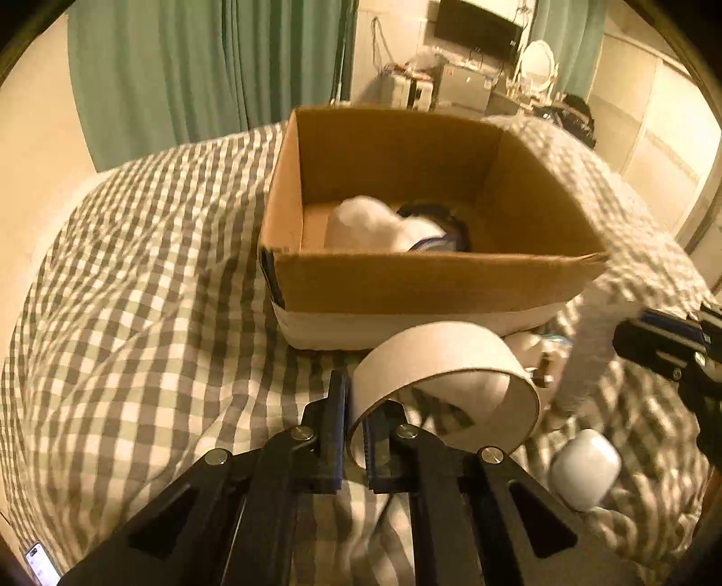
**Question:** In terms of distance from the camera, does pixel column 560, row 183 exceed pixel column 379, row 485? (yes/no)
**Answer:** Yes.

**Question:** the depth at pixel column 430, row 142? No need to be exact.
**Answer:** 0.23 m.

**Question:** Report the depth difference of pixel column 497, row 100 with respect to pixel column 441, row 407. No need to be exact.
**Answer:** 1.28 m.

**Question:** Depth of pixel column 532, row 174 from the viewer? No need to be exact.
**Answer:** 0.19 m.

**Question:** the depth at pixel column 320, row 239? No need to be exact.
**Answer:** 0.26 m.

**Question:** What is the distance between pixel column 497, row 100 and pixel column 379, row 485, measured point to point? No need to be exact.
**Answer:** 2.42 m.

